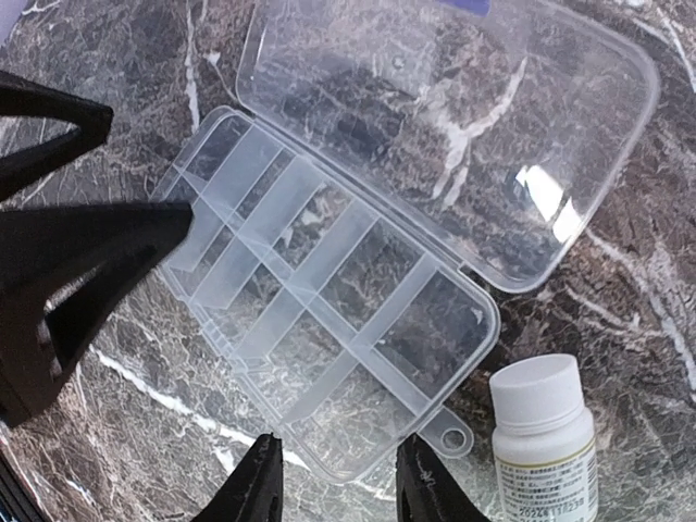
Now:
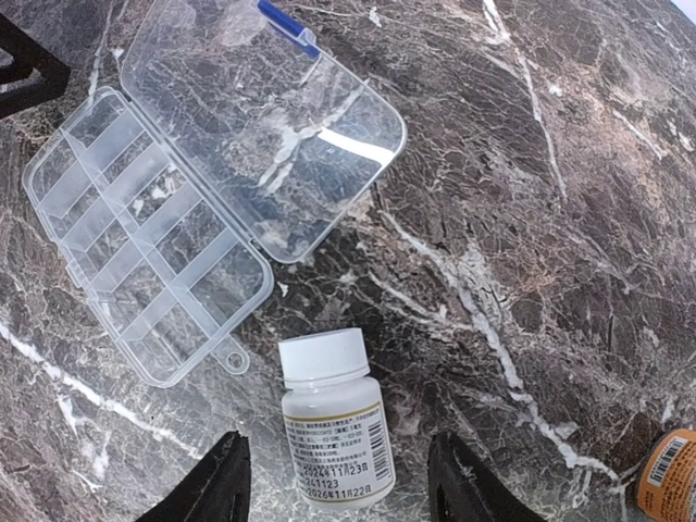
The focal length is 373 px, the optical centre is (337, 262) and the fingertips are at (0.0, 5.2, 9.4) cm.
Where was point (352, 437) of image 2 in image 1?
[574, 476]
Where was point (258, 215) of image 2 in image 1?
[447, 234]
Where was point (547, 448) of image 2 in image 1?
out of view
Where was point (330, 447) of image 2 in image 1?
[552, 490]
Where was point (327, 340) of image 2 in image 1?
[551, 382]
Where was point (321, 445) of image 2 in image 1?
[543, 488]
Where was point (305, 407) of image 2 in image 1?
[527, 452]
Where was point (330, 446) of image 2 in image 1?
[553, 489]
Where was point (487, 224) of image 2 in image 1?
[670, 219]
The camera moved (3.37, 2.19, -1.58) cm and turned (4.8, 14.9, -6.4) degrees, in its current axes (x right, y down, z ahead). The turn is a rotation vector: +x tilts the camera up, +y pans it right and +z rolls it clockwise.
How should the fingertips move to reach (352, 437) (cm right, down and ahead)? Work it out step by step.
Same point in image 1: (574, 476)
Lens distortion: too large to triangulate
Depth: about 10.4 cm
Right of the camera: about 0.5 cm
Down from the camera: about 5.3 cm
Offset = (right, down, depth) - fingertips = (0.5, 5.3, 10.4) - (0.0, 5.2, 9.4) = (0.5, 0.1, 1.0) cm
Would the fingertips close on that exact spot? maybe
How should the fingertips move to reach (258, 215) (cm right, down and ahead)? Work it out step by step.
Same point in image 1: (447, 234)
Lens distortion: small
Without the rotation = (447, 234) rotated by (-4.8, -14.9, 6.4) degrees = (348, 273)
Parallax in x = 348 - 258 = 90 px
Pixels from centre = 348 - 337 = 11 px
Depth = (focal length * move right - pixels from centre * move ahead) / parallax = (373 * 3.37 - 11 * (-1.58)) / 90 = (1257.01 - (-17.38)) / 90 = 1274.39 / 90 = 14.2 cm
Right of the camera = (x - centre x) * depth / focal length = (258 - 337) * 14.2 / 373 = -3.0 cm
Down from the camera = (y - centre y) * depth / focal length = (215 - 262) * 14.2 / 373 = -1.8 cm
Offset = (right, down, depth) - fingertips = (-3.0, -1.8, 14.2) - (0.0, 5.2, 9.4) = (-3.0, -7.0, 4.8) cm
Would the fingertips close on that exact spot? no
